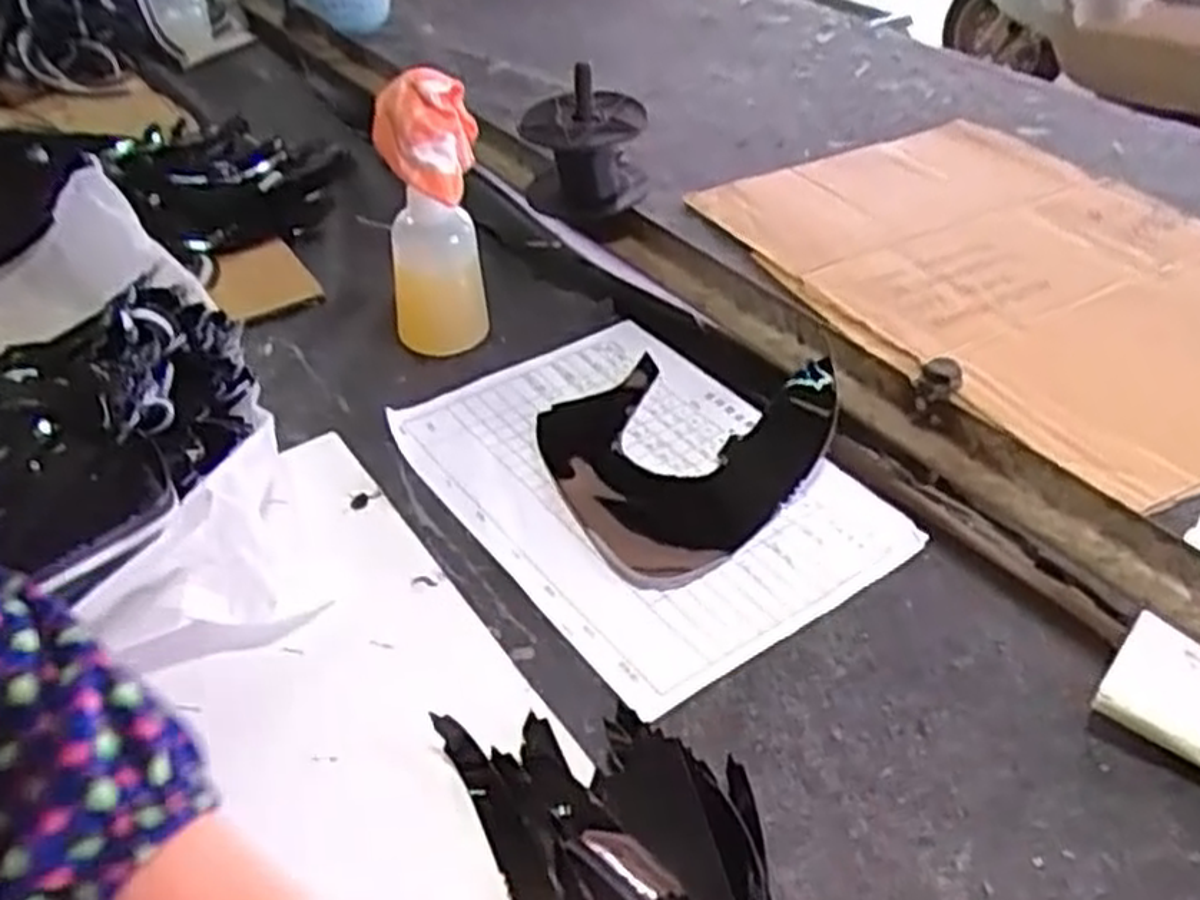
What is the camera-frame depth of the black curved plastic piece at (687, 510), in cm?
64.2
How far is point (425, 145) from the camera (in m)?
0.639
